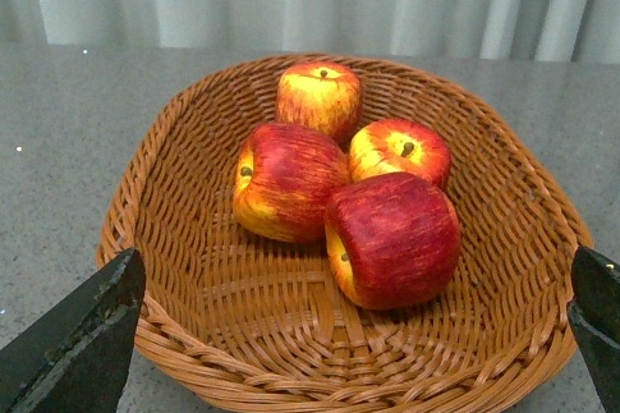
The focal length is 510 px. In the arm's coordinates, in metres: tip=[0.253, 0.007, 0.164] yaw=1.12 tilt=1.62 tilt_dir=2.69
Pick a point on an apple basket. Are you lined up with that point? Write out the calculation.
Apple basket: pixel (191, 206)
Spot straight below the gripper: below the image
Offset right in the image ~ -0.077 m
Offset up in the image ~ 0.195 m
Image right, in the arm's axes = (cos(yaw), sin(yaw)) = (cos(1.12), sin(1.12)) = (0.436, 0.900)
Image up, in the arm's axes = (-sin(yaw), cos(yaw)) = (-0.900, 0.436)
Move = offset right * image right + offset up * image up = -0.077 * (0.436, 0.900) + 0.195 * (-0.900, 0.436) = (-0.209, 0.016) m
Target = tip + move = (0.253, 0.007) + (-0.209, 0.016) = (0.044, 0.023) m
Distance to move = sqrt((-0.209)**2 + 0.016**2) = 0.210 m
Lined up (within 0.02 m)? 0.210 >= 0.02, so no
